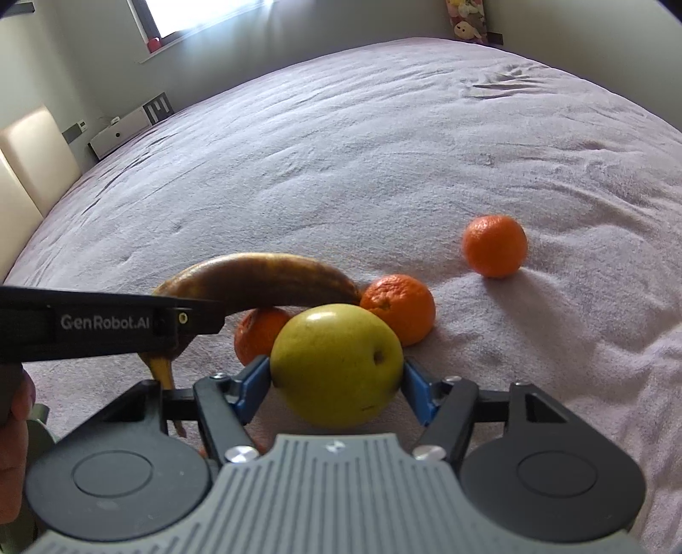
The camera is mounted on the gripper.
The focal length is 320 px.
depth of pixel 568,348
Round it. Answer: 16 cm
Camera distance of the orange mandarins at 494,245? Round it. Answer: 19 cm
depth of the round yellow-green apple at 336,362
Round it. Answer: 11 cm
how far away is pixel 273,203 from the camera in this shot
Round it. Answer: 35 cm
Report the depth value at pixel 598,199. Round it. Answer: 22 cm
